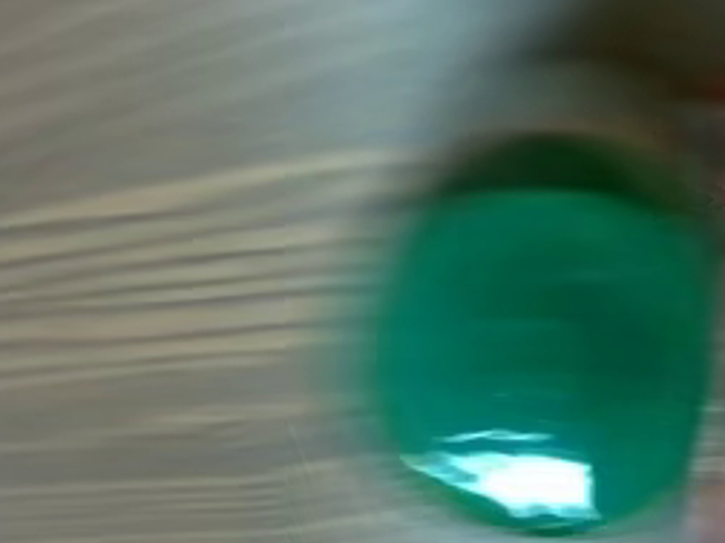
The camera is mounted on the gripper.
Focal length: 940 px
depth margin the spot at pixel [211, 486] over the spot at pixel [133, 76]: 54 mm
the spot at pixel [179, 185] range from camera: 243 mm
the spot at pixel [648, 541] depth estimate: 259 mm
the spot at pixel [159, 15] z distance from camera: 224 mm
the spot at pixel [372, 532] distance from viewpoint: 281 mm
